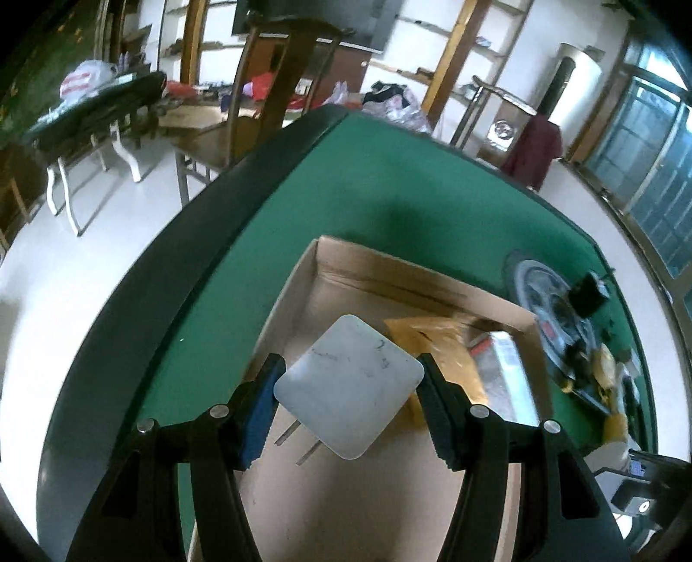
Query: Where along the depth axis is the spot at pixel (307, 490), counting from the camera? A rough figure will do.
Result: 0.11 meters
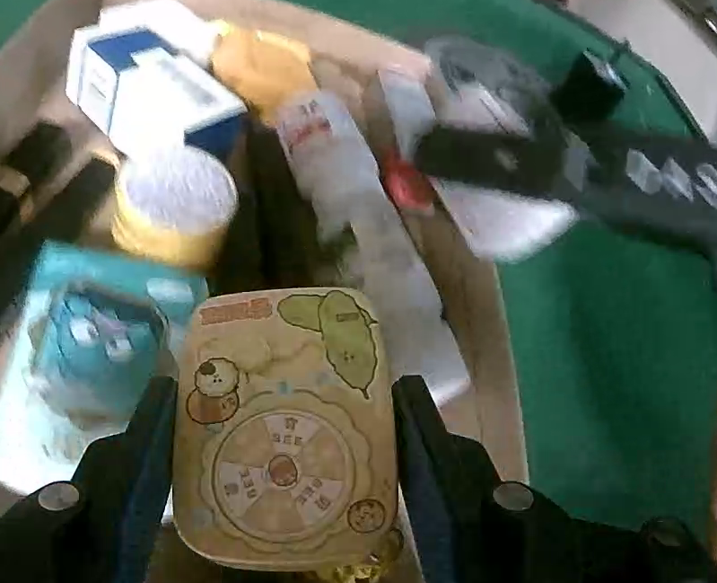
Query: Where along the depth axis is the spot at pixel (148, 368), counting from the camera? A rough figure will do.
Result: 0.13 meters
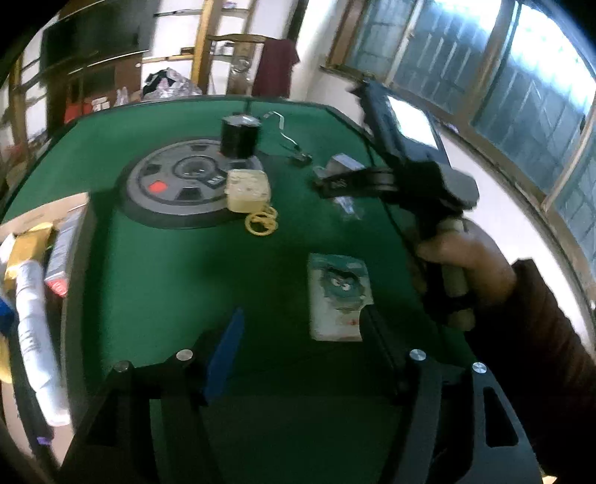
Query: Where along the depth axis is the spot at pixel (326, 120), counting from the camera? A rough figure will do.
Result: 0.54 meters
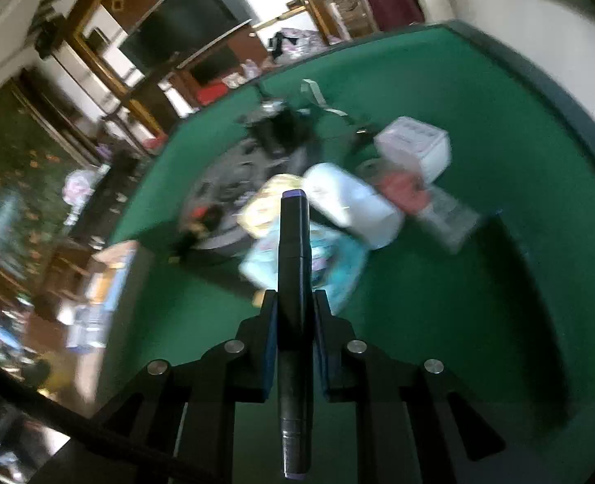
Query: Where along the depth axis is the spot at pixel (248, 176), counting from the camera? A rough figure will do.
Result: 0.29 meters
